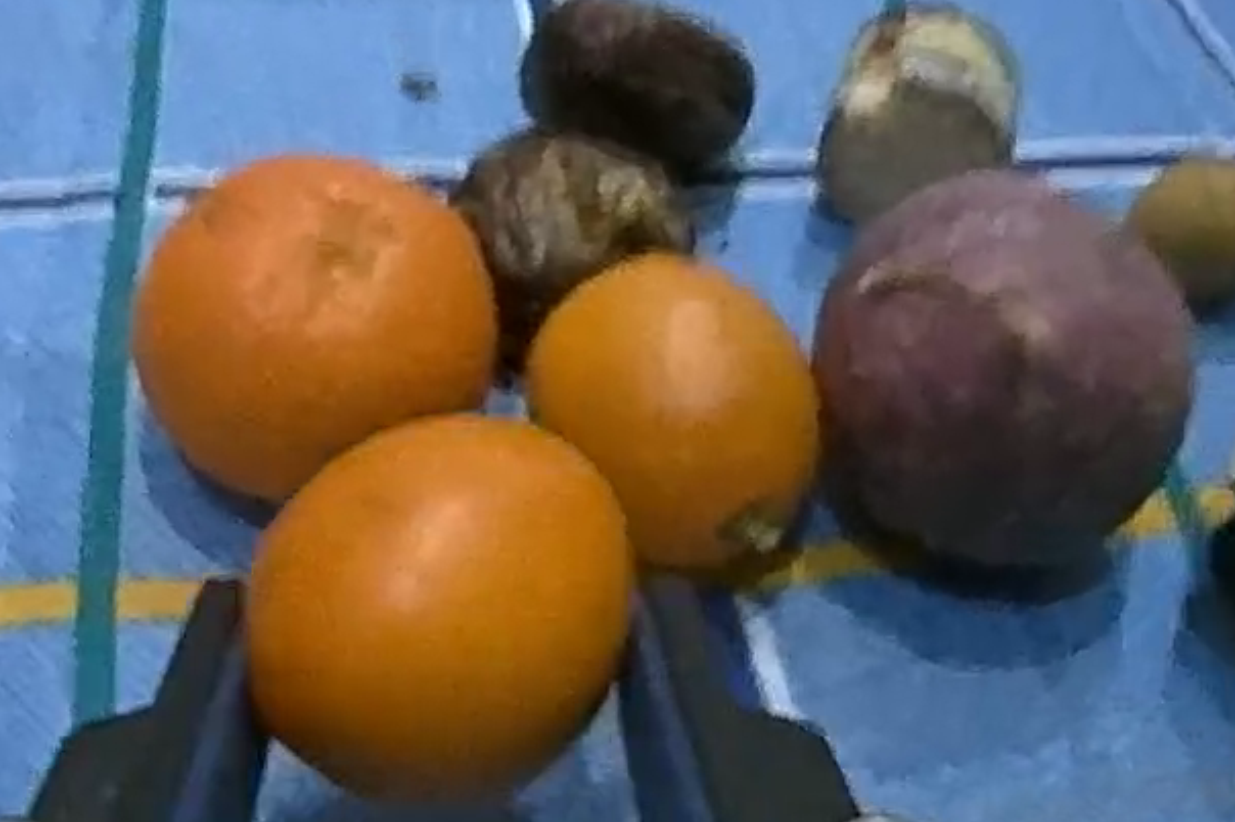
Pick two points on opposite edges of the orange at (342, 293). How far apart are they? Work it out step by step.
Real size: about 4.5 cm
Endpoints: (144, 390), (470, 232)
Size in the image = sqrt((470 - 144)^2 + (390 - 232)^2) = 362 px
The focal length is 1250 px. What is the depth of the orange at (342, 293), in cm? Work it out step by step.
Distance from the camera = focal length * real size / size in the image = 1250 * 4.5 / 362 = 15.5 cm
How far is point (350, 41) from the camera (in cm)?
23.5
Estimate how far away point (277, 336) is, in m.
0.144
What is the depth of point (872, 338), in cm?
14.0
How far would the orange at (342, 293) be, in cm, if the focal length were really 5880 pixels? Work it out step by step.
Distance from the camera = focal length * real size / size in the image = 5880 * 4.5 / 362 = 73.1 cm
